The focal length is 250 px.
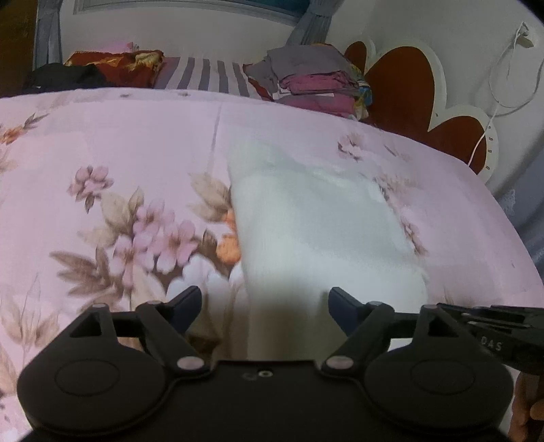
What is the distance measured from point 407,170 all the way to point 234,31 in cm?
157.3

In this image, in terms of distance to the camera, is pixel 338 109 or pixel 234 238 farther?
pixel 338 109

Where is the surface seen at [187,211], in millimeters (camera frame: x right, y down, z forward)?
(-73, -17, 224)

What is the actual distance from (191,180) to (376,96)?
1.43 meters

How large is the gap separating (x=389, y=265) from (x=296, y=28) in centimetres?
183.0

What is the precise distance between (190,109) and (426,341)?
1.283 ft

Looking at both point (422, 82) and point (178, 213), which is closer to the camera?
point (178, 213)

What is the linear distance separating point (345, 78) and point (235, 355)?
4.458 feet

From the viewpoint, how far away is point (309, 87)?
3.598 ft

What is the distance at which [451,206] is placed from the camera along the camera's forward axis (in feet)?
1.38

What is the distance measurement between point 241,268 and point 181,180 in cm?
11.6

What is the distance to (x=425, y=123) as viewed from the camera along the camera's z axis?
0.96m

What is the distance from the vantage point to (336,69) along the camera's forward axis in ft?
3.61

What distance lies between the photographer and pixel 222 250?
0.21 m

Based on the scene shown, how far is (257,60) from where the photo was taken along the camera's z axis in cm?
149.3

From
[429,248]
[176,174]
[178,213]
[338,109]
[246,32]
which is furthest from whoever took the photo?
[246,32]

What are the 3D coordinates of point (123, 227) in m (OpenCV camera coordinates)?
(-0.123, -0.002, 0.193)

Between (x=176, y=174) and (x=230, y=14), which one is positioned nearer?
(x=176, y=174)

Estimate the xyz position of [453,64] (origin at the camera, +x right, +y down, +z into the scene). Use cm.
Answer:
(90.2, -79.9, 76.0)

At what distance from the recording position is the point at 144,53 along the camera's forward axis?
92.7cm

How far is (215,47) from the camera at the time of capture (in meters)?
1.36

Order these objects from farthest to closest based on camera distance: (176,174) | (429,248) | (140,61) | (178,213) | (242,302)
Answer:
(140,61) > (429,248) > (176,174) > (178,213) > (242,302)

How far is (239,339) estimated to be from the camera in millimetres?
167
